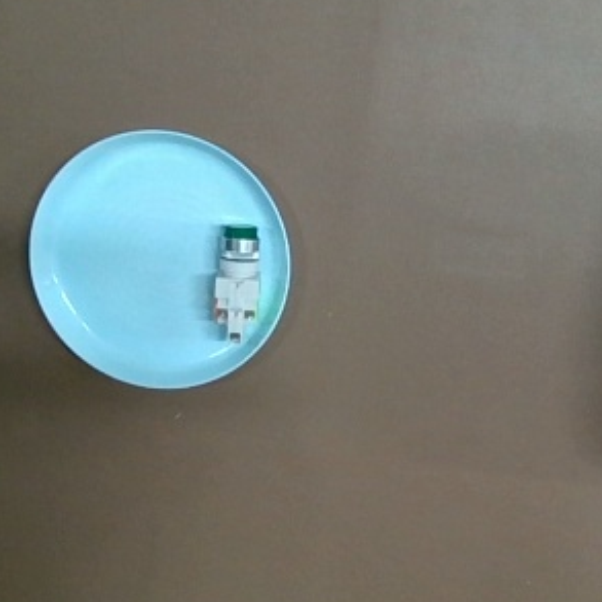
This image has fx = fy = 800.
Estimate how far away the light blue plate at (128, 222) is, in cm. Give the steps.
Physical span ≈ 18.6 cm
Opposite edges: (66, 165), (253, 353)
Apparent span = √((253 − 66)² + (353 − 165)²) = 265 px
Depth = focal length × physical span ÷ apparent span = 800 × 18.6 ÷ 265 = 56.2 cm
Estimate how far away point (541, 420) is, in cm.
60.8
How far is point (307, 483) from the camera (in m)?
0.625
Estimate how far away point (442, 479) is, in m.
0.623
